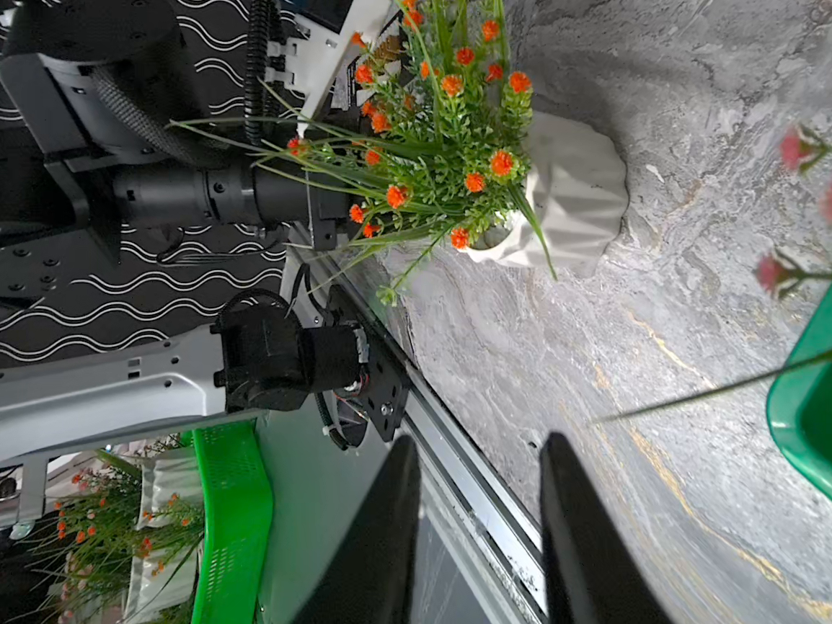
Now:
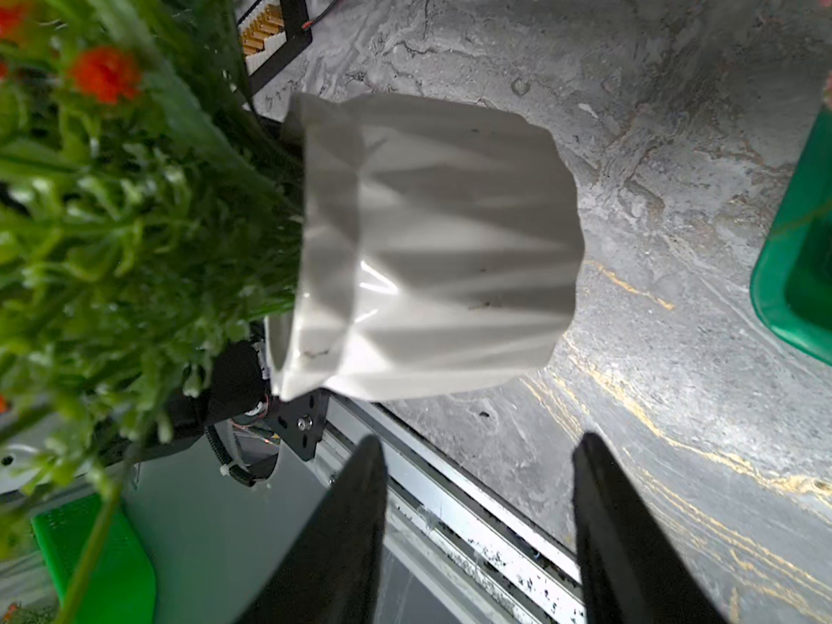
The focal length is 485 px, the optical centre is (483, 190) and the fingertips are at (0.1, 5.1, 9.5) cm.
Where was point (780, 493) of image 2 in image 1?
[810, 615]
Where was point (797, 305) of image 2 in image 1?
[814, 435]
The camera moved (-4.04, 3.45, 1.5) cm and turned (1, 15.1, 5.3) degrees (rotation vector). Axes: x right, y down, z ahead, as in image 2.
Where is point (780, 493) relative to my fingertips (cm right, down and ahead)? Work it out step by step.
In image 1: (810, 615)
Lens distortion: small
Without the rotation = (810, 615) rotated by (-1, -15.1, -5.3) degrees = (684, 549)
Disparity in x = 684 - 780 = -96 px
Pixels from centre = 684 - 483 = 201 px
Depth = (focal length * move right - pixels from centre * move ahead) / disparity = (485 * (-4.04) - 201 * 1.5) / (-96) = (-1959.4 - 301.5) / (-96) = -2260.9 / (-96) = 23.6 cm
Right of the camera: about 14.6 cm
Down from the camera: about 13.8 cm
From the fingertips = (right, down, depth) - fingertips = (14.6, 13.8, 23.6) - (0.1, 5.1, 9.5) = (14.5, 8.7, 14.1) cm
Between the fingers? no
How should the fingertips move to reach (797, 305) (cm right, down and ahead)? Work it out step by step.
In image 1: (814, 435)
Lens distortion: small
Without the rotation = (814, 435) rotated by (-1, -15.1, -5.3) degrees = (672, 390)
Disparity in x = 672 - 797 = -125 px
Pixels from centre = 672 - 483 = 189 px
Depth = (focal length * move right - pixels from centre * move ahead) / disparity = (485 * (-4.04) - 189 * 1.5) / (-125) = (-1959.4 - 283.5) / (-125) = -2242.9 / (-125) = 17.9 cm
Right of the camera: about 11.6 cm
Down from the camera: about 4.0 cm
From the fingertips = (right, down, depth) - fingertips = (11.6, 4.0, 17.9) - (0.1, 5.1, 9.5) = (11.5, -1.1, 8.4) cm
Between the fingers? no
